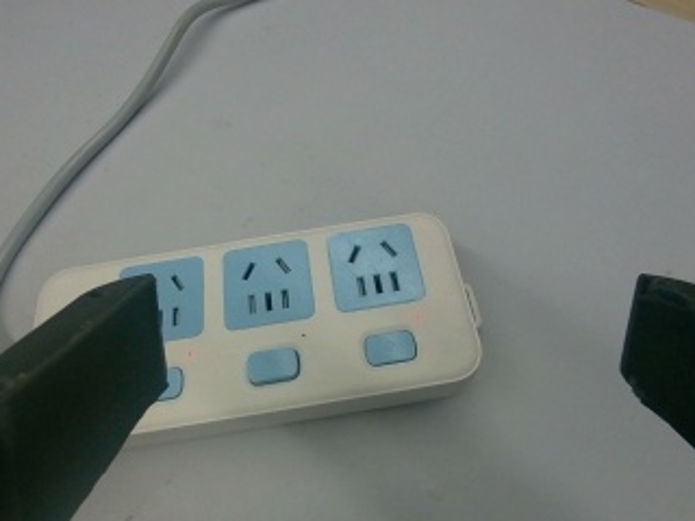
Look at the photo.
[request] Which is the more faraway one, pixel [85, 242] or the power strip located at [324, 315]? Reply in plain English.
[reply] Pixel [85, 242] is the more distant one.
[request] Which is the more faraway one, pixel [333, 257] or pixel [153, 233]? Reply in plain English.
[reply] Pixel [153, 233] is the more distant one.
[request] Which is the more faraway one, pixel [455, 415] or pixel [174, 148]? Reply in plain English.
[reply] Pixel [174, 148] is the more distant one.
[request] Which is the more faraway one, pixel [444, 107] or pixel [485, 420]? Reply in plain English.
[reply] Pixel [444, 107] is the more distant one.
